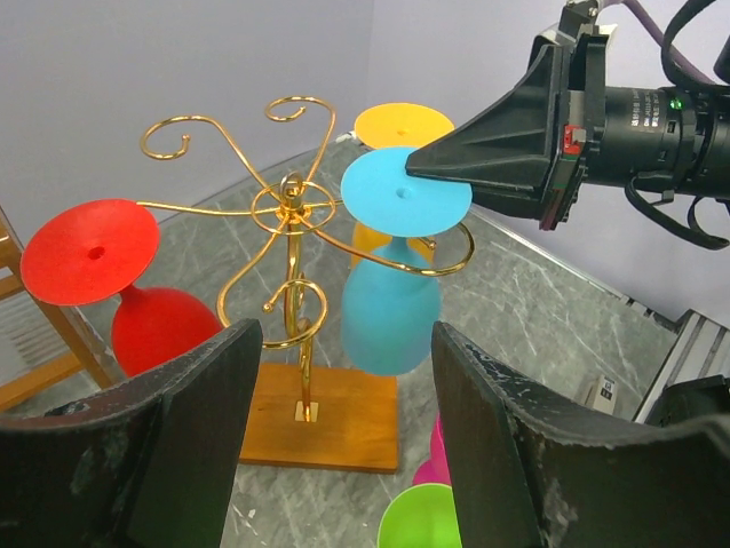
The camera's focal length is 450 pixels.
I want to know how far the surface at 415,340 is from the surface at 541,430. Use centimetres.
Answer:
27.1 centimetres
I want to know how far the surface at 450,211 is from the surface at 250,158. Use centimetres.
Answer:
66.7 centimetres
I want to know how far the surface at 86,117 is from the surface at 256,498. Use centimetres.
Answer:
52.4 centimetres
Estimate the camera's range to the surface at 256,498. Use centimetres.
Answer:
47.1 centimetres
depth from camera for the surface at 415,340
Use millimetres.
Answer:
336 millimetres
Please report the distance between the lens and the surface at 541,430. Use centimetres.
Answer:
6.6 centimetres
